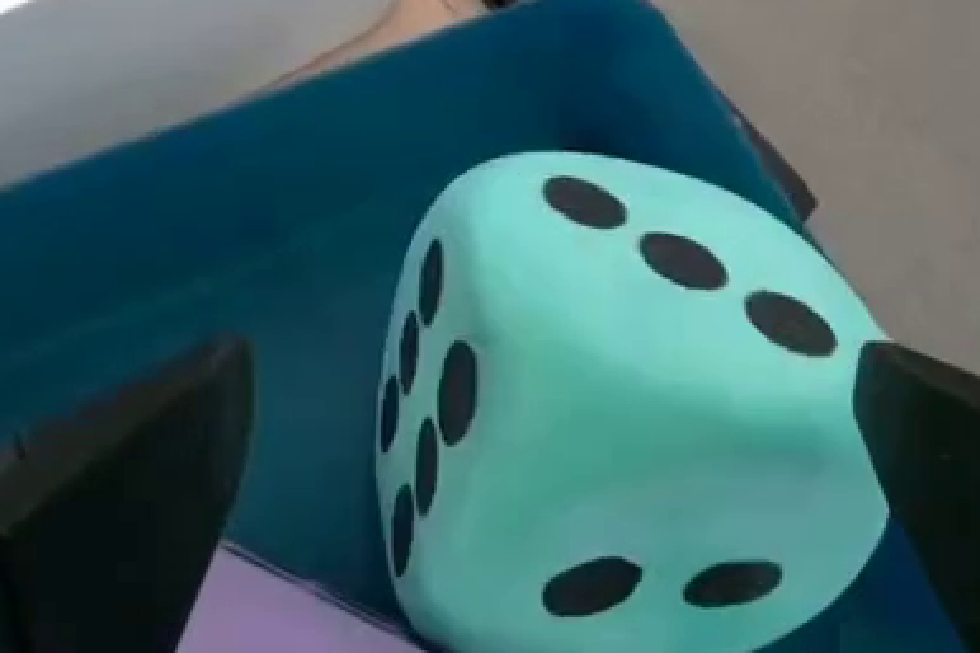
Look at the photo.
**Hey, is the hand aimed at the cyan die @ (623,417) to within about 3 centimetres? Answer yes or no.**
yes

